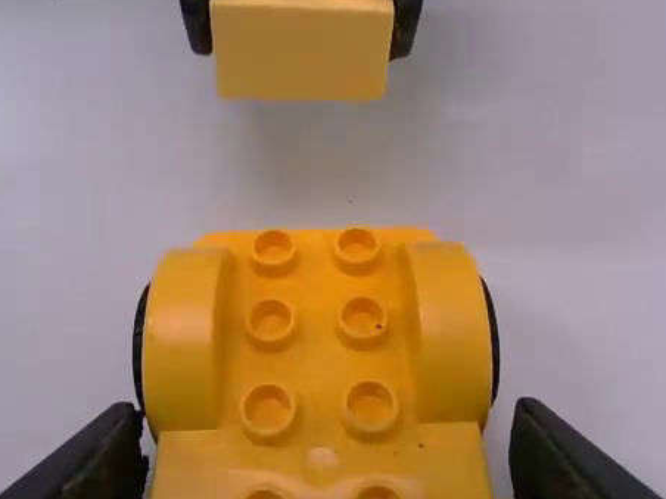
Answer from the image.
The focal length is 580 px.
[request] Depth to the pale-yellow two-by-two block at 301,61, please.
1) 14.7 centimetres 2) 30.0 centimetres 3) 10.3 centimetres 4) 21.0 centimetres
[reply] 3
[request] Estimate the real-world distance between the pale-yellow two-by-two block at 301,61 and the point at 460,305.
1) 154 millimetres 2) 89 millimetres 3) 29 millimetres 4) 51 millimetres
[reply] 4
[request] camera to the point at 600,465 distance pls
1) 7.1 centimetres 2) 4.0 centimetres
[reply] 1
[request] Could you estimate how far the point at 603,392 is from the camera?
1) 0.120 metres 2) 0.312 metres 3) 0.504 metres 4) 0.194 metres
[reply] 1
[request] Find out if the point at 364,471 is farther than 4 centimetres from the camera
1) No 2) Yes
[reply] 2
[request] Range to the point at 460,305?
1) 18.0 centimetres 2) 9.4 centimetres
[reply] 2
